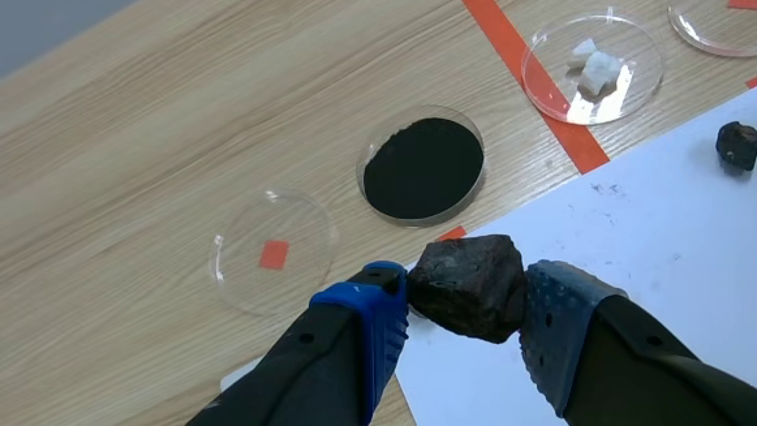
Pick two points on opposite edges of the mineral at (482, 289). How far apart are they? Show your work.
True span ~ 3.3 cm
Edge pixels: (408, 289), (525, 289)
Span in the image = 525 - 408 = 117 px
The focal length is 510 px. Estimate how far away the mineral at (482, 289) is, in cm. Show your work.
Depth = focal length * true span / span in the image = 510 * 3.3 / 117 = 14.4 cm
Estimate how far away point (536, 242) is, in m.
0.318
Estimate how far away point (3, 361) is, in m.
0.389
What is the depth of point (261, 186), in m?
0.384
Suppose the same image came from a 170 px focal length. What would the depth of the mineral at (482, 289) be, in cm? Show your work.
Depth = focal length * true span / span in the image = 170 * 3.3 / 117 = 4.8 cm
